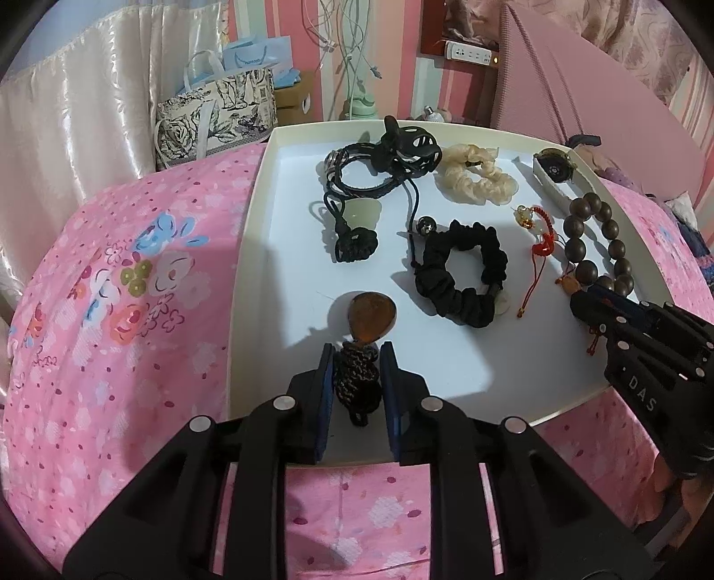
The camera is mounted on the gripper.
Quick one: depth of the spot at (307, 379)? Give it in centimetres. 9.3 centimetres
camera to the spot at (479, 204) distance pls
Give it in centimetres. 19.4 centimetres
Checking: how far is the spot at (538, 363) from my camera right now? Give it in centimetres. 12.7 centimetres
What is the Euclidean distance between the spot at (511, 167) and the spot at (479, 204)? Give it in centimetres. 9.1 centimetres
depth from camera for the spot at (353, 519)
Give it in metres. 0.089 metres
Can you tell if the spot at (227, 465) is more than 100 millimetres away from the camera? no
